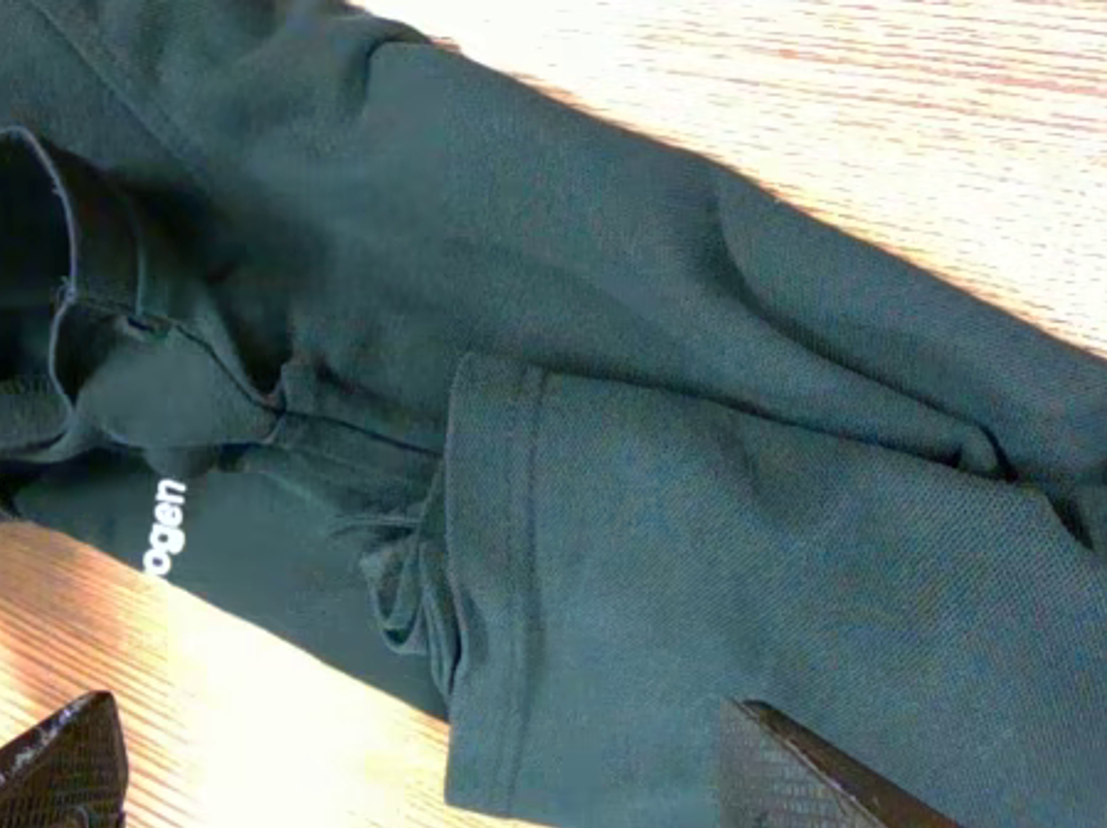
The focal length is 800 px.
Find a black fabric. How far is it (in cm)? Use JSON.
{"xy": [627, 464], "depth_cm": 18.8}
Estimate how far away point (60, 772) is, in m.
0.077
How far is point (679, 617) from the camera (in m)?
0.187
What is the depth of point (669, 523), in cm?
18.5
